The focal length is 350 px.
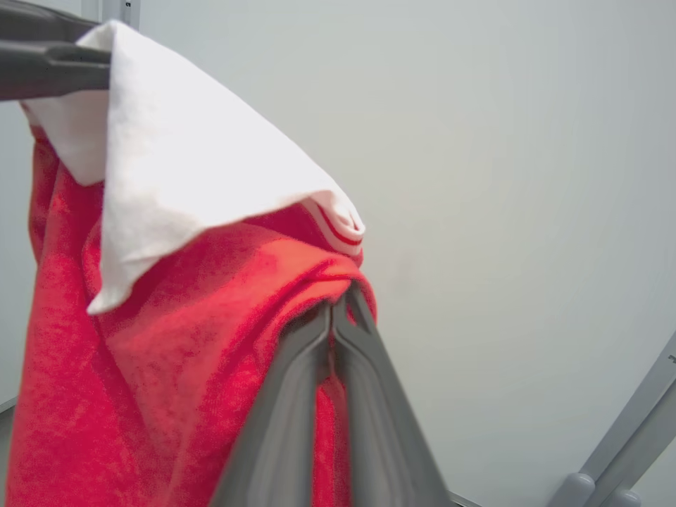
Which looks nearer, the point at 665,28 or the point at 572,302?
the point at 665,28

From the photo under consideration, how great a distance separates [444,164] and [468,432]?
17.25 inches

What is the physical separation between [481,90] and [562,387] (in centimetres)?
43.8

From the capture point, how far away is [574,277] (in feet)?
1.576

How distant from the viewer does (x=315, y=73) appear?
1.686 feet

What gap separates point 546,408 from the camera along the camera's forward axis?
53.2 centimetres

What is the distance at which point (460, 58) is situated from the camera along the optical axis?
45.3cm

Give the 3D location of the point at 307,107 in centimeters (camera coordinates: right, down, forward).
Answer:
(-4.8, -22.7, 53.2)

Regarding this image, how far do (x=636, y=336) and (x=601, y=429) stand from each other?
0.503 ft

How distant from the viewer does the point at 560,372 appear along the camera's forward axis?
0.514 m

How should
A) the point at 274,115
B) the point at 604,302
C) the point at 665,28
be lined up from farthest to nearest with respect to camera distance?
1. the point at 274,115
2. the point at 604,302
3. the point at 665,28

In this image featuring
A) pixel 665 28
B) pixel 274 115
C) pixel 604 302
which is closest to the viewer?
pixel 665 28

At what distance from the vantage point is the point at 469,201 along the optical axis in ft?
1.633

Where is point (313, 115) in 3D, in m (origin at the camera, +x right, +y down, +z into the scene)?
(-0.039, -0.214, 0.533)

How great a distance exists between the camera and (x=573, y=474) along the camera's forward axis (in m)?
0.536

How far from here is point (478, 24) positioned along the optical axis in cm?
43.6

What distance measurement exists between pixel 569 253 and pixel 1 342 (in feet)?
2.842

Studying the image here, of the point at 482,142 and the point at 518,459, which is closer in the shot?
the point at 482,142

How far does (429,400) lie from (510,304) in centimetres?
21.3

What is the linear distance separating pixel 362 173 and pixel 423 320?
251 mm

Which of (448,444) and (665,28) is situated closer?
(665,28)

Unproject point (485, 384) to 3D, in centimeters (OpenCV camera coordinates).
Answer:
(23.1, 20.6, 55.5)

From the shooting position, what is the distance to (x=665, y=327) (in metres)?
0.460
